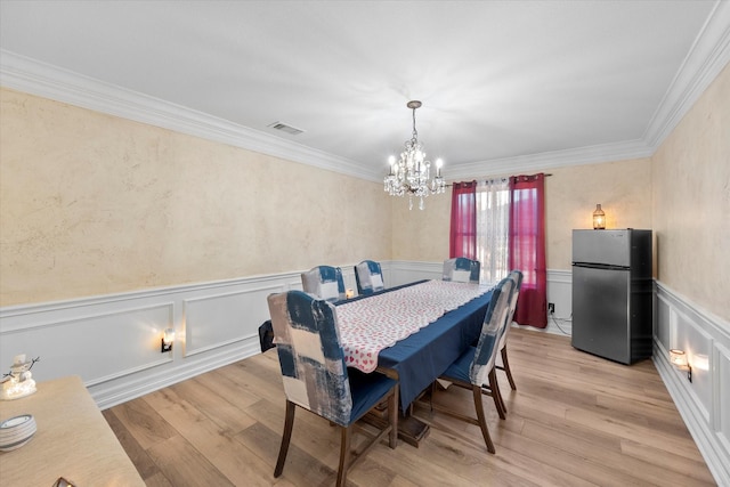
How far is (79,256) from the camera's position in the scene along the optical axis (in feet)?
7.59

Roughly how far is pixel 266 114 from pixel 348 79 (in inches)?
42.4

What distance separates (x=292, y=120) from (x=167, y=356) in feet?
8.43

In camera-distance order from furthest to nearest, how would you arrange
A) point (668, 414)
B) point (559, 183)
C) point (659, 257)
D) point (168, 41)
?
point (559, 183) → point (659, 257) → point (668, 414) → point (168, 41)

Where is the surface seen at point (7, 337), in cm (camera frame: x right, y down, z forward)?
(-242, 63, 204)

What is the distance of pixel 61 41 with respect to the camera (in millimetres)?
1859

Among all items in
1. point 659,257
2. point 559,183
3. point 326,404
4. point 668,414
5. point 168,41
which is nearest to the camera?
point 326,404

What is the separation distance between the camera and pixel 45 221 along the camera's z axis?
217 cm

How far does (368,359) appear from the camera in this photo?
60.4 inches

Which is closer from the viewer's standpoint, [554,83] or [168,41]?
[168,41]

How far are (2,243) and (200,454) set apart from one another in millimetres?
1925

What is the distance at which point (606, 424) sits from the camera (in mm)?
2174

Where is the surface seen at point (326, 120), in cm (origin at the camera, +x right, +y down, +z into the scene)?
(-39, -126, 306)

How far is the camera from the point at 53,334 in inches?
86.9

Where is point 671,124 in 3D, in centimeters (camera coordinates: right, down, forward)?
(284, -110, 279)

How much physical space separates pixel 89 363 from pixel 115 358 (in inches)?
6.4

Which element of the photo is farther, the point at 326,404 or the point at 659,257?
the point at 659,257

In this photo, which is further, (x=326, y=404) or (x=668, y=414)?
(x=668, y=414)

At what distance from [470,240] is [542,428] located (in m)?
3.03

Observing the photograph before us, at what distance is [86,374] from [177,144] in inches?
81.5

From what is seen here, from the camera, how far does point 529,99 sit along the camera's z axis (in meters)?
2.58

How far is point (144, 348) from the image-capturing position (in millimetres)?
2646

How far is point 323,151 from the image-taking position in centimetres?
417
